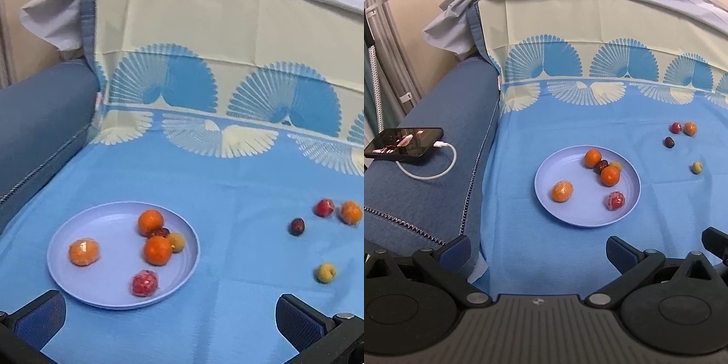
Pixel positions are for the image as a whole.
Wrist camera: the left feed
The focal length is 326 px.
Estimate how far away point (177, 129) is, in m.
0.74
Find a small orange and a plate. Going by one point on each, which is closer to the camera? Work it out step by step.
Small orange: at (351, 212), depth ≈ 46.6 cm
Plate: at (70, 275), depth ≈ 39.5 cm
Depths: 39.5 < 46.6
Closer: plate
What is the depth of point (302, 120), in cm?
69.4
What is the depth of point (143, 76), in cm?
71.9
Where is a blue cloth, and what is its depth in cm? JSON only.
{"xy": [239, 340], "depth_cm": 32.5}
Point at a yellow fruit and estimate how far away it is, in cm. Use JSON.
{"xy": [326, 273], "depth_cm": 37.8}
